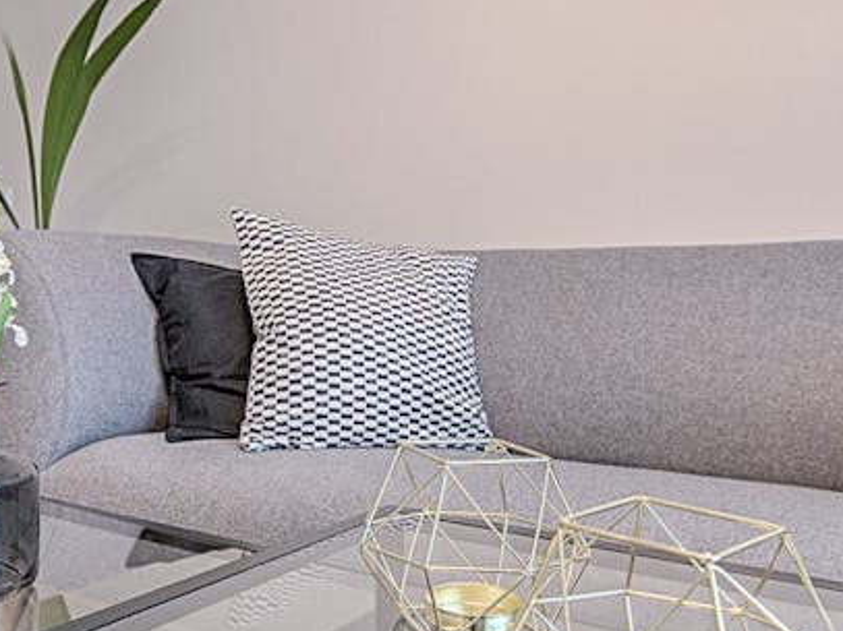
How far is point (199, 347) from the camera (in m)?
1.720
